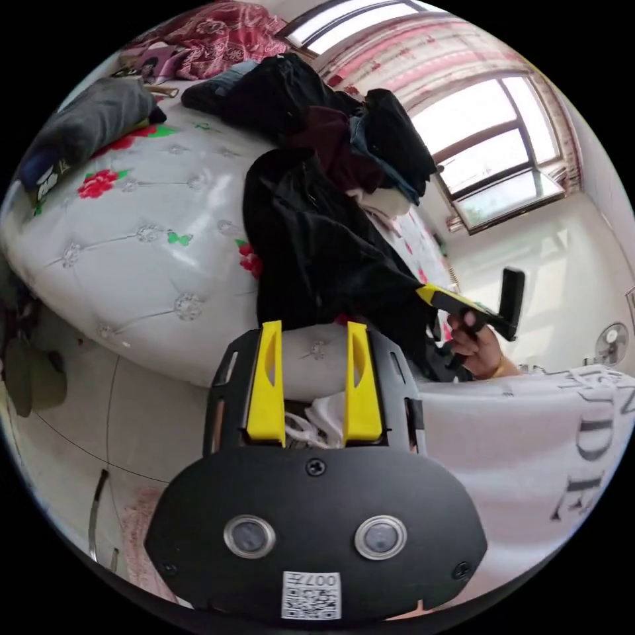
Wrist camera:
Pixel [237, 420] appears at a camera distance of 6cm.
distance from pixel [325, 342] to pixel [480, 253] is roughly 250cm
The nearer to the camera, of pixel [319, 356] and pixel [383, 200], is pixel [319, 356].
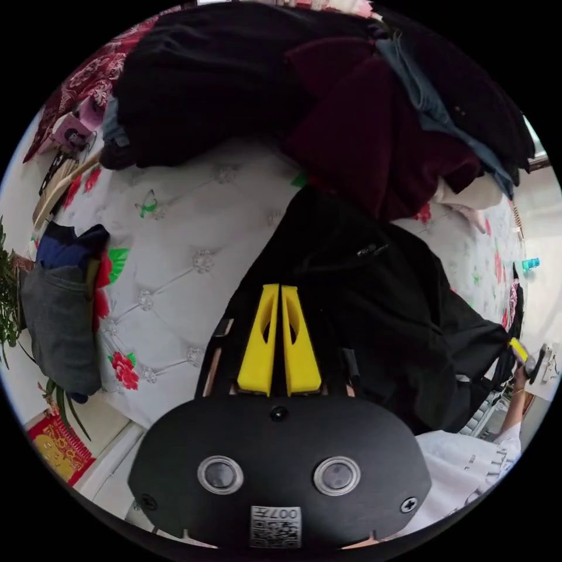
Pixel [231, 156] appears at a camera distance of 21cm.
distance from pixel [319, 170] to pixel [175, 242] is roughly 23cm
